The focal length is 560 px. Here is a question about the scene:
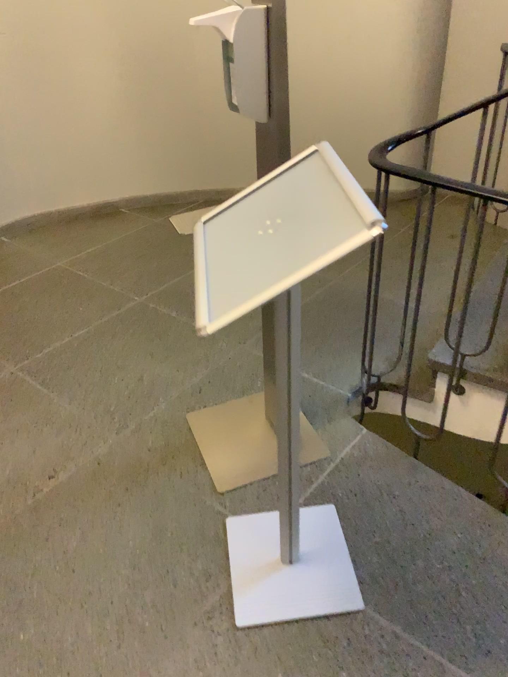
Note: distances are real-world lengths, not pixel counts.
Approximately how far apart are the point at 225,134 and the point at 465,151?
4.96ft

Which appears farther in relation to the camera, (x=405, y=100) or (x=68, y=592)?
(x=405, y=100)

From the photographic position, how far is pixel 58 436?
199cm

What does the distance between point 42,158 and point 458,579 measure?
3.19 metres

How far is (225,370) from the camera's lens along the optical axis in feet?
7.46

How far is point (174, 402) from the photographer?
2.12 m

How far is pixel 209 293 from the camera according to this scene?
3.09 ft

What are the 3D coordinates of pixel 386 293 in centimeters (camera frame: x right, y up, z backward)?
(53, 15, -225)

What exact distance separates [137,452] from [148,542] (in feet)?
1.20

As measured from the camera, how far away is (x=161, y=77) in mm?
3402

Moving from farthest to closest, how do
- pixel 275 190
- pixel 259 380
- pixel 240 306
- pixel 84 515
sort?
1. pixel 259 380
2. pixel 84 515
3. pixel 275 190
4. pixel 240 306

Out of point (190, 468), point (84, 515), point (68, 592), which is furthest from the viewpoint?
point (190, 468)

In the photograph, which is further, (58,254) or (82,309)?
(58,254)

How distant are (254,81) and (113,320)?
1.56 meters

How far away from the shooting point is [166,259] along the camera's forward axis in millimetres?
3125

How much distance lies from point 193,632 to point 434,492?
816 millimetres

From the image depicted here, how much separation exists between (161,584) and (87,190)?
2808 millimetres

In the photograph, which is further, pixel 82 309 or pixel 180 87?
pixel 180 87

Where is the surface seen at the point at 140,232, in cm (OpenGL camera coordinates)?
(-69, 61, -345)

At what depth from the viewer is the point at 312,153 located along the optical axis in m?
1.11

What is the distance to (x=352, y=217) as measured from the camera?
0.86m

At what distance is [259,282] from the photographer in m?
0.88

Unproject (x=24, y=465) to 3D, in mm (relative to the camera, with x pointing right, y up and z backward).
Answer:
(-770, -452, -1887)
